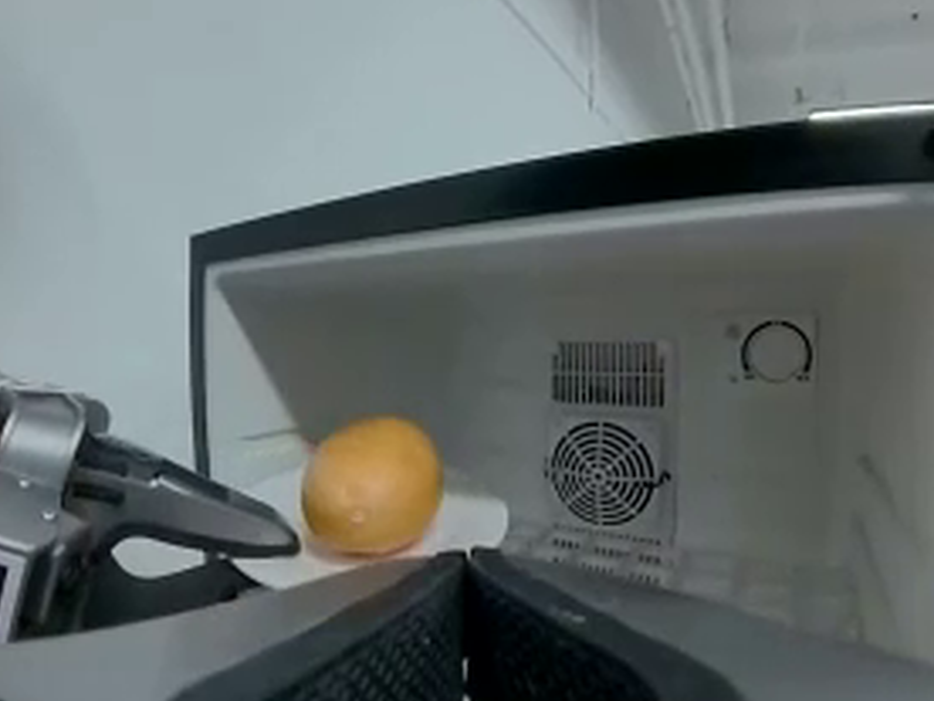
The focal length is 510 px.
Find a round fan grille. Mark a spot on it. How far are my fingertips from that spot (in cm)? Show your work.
Where the fingertips would meet: pixel (445, 534), depth ≈ 10.7 cm
Round fan grille: pixel (604, 472), depth ≈ 35.0 cm
Forward = object depth − fingertip depth = 35.0 − 10.7 = 24.3 cm
Right of the fingertips ≈ 9.8 cm
Down from the fingertips ≈ 7.5 cm
Straight-line distance = √(forward² + right² + down²) = √(24.3² + 9.8² + 7.5²) = 27.3 cm
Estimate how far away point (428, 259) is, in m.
0.219
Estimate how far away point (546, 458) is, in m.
0.382
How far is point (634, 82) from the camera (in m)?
2.652
